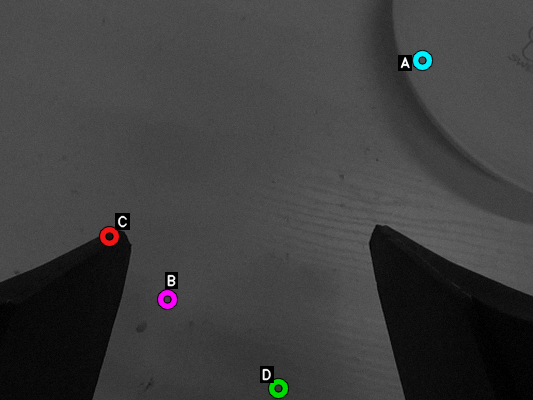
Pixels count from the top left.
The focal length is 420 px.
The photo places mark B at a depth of 21.0 centimeters.
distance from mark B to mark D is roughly 6.8 centimeters
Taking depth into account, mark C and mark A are 19.2 centimeters apart.
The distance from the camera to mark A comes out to 23.4 centimeters.
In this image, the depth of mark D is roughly 20.2 centimeters.
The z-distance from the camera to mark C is 13.6 centimeters.
